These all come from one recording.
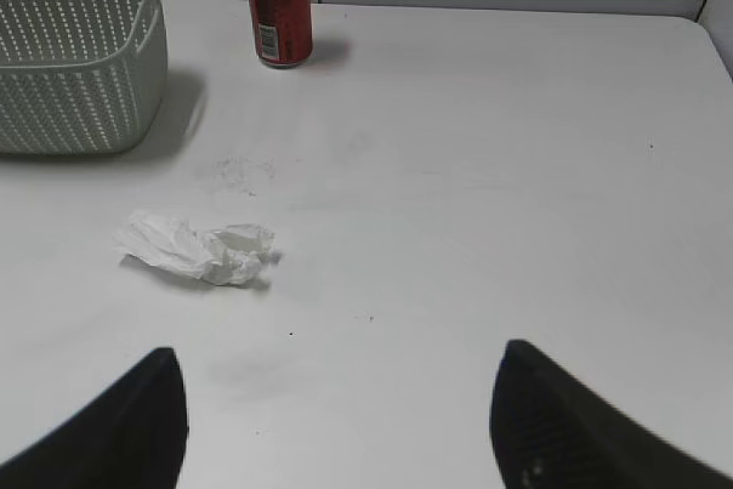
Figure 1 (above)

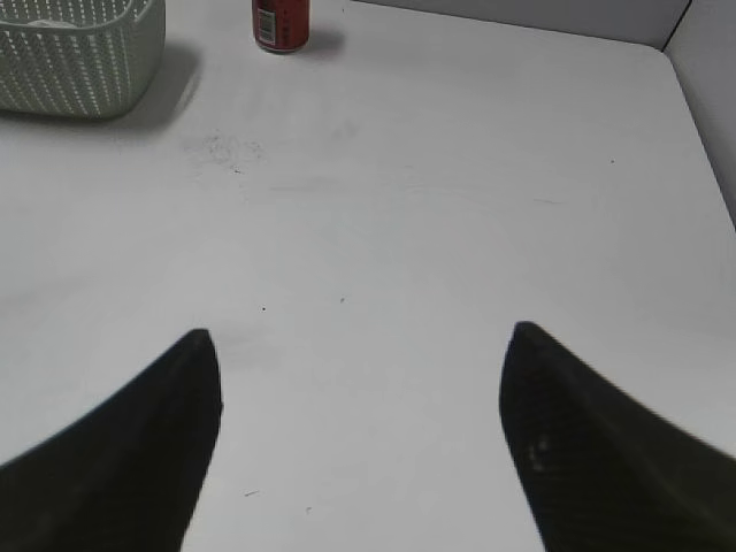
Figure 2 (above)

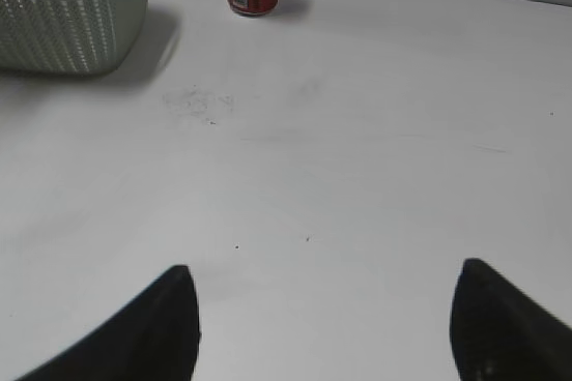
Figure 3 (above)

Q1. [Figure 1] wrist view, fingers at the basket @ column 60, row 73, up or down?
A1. up

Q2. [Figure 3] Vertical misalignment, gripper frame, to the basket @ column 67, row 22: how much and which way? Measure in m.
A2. 0.032 m up

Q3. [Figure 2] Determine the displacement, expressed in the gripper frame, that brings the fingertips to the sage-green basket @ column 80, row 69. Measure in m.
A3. 0.202 m to the left, 0.024 m up, 0.342 m forward

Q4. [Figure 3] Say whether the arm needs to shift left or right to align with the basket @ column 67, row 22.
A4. left

